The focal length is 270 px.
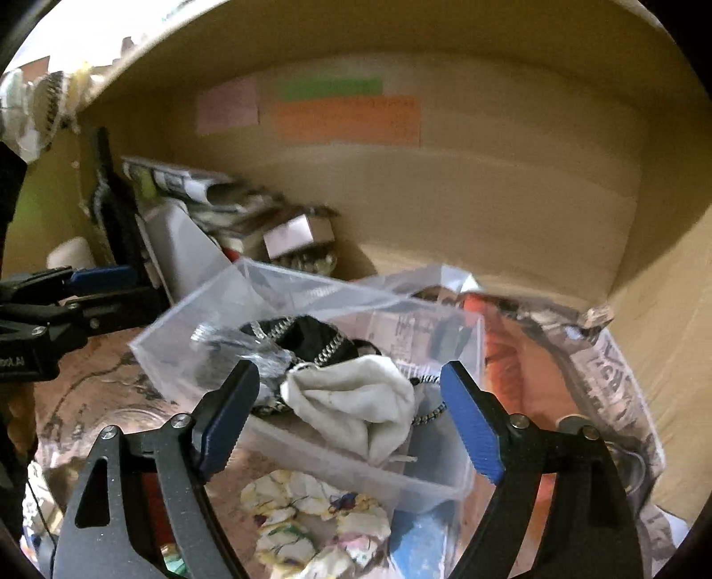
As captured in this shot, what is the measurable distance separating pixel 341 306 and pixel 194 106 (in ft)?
1.461

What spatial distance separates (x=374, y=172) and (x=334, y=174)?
5.6cm

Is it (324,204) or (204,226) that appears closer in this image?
(204,226)

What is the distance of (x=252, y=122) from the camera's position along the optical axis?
0.343 m

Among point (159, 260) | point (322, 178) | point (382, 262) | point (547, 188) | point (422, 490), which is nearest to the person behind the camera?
point (422, 490)

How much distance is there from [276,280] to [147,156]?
393 mm

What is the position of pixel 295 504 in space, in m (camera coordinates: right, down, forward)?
(-0.035, 0.138, 0.140)

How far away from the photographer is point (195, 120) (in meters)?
0.367

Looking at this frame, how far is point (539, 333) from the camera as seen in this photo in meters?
0.310

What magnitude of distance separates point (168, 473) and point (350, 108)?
0.378 meters

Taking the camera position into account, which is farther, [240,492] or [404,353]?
[404,353]

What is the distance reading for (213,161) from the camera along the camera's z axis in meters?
0.404

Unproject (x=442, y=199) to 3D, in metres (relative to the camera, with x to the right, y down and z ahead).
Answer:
(0.118, -0.121, 0.319)

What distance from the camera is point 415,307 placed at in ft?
0.791

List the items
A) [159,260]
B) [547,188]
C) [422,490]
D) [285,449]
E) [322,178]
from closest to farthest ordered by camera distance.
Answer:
[422,490], [285,449], [547,188], [159,260], [322,178]

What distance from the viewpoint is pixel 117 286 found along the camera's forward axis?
0.493 feet

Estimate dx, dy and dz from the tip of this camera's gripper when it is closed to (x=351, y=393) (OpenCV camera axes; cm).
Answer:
(0.1, 2.5, 3.4)

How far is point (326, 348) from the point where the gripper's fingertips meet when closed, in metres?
0.119

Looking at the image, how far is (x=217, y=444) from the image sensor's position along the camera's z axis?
67 mm

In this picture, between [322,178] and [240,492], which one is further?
[322,178]

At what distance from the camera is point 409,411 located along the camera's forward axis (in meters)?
0.148

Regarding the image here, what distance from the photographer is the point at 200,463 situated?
0.187 ft

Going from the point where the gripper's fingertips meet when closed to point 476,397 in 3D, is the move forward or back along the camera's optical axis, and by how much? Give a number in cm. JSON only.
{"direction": "back", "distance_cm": 4.6}

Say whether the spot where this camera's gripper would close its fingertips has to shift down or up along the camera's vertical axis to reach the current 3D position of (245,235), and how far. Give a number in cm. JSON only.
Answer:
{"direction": "up", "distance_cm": 11.4}

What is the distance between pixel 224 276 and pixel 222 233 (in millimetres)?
96

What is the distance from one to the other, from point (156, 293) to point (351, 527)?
362 mm

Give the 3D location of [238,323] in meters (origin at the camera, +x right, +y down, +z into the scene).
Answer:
(-0.125, 0.031, 0.292)
